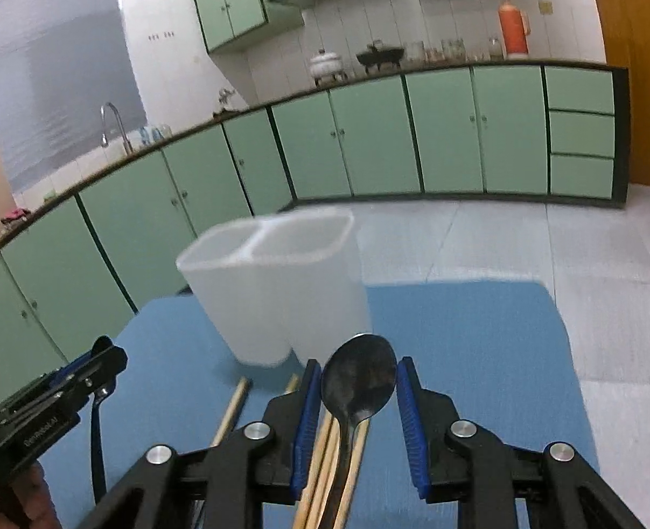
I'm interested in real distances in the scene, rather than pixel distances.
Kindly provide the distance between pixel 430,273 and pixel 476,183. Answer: Approx. 0.8 meters
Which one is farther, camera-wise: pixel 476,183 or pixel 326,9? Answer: Pixel 326,9
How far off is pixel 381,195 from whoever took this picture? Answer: Approx. 2.0 meters
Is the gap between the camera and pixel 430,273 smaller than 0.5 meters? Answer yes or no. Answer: No
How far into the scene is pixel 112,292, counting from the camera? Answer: Approx. 1.3 meters
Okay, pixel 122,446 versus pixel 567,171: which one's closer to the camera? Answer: Pixel 122,446
